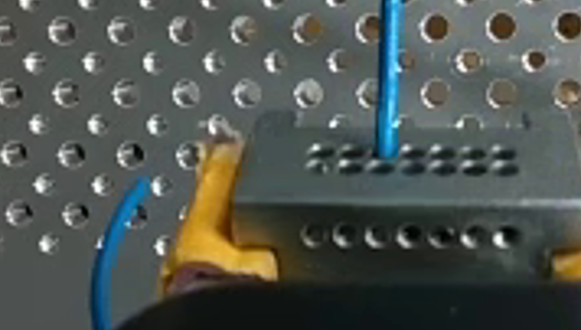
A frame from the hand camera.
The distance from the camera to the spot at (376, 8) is 29.4cm.
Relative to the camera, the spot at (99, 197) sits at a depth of 33.1cm.
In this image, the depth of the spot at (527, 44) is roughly 28.4cm.
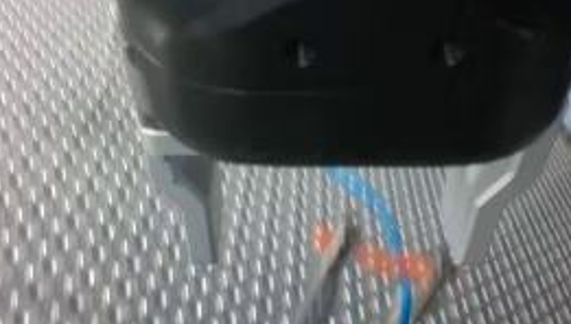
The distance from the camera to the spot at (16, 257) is 34.9cm.
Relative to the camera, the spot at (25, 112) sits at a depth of 46.2cm.
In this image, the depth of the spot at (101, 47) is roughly 58.1cm.
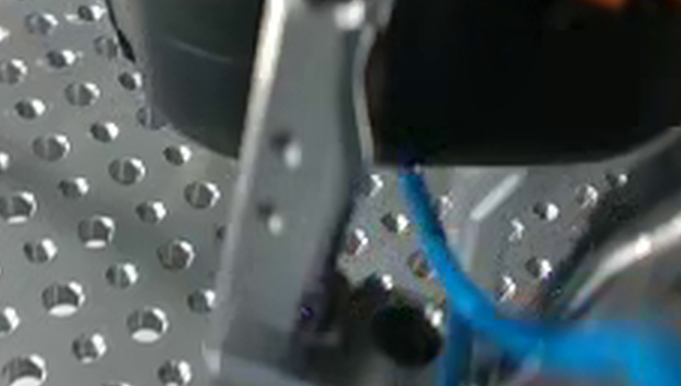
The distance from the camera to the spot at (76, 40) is 25.7cm.
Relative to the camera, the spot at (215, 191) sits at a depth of 23.6cm.
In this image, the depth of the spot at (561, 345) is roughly 6.7cm.
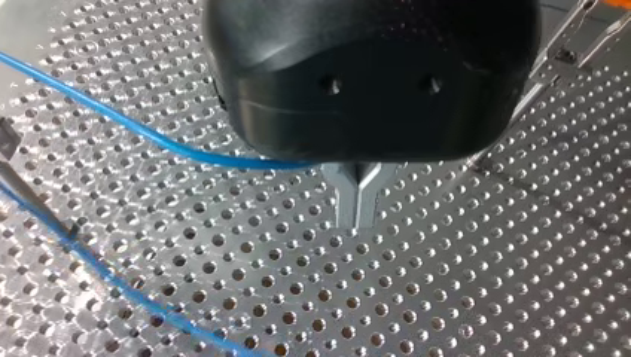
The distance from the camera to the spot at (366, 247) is 32.8cm.
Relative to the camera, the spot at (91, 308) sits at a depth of 28.2cm.
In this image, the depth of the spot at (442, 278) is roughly 32.5cm.
